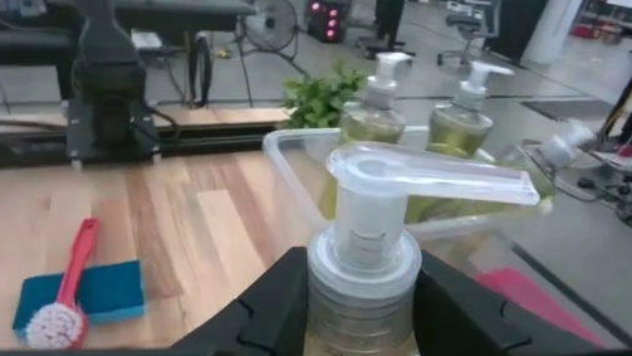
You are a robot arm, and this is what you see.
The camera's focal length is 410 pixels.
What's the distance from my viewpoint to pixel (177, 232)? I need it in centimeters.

roughly 53.0 centimeters

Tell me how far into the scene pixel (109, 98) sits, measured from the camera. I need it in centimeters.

roughly 56.6 centimeters

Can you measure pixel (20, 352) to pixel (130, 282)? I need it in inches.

roughly 17.5 inches

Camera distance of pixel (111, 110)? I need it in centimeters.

roughly 58.0 centimeters

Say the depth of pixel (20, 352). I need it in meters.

roughly 0.036 meters

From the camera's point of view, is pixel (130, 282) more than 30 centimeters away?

yes

